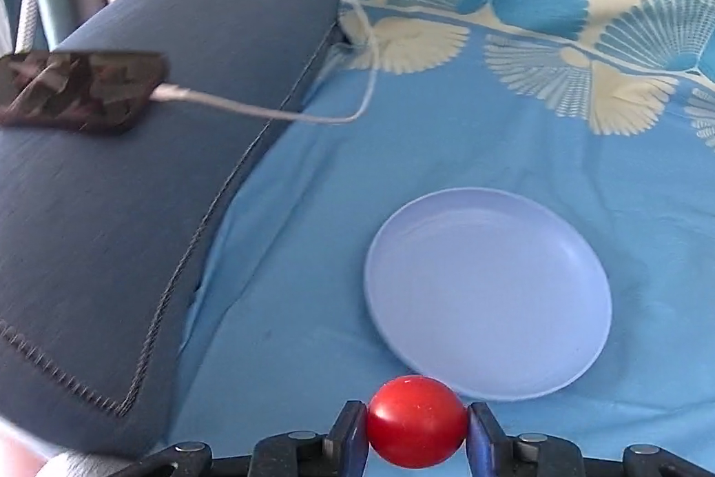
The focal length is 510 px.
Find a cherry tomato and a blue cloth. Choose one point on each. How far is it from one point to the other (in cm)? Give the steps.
Cherry tomato: at (417, 421), depth ≈ 13.2 cm
Blue cloth: at (45, 278), depth ≈ 22.7 cm
Offset across the image ≈ 20.8 cm
Depth offset = 22.7 − 13.2 = 9.5 cm
Total distance = √(offset across the image² + depth offset²) = √(20.8² + 9.5²) = 22.9 cm
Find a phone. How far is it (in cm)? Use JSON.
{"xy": [91, 92], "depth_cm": 26.4}
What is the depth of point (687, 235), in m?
0.471
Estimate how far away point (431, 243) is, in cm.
41.8
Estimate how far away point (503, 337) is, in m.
0.383
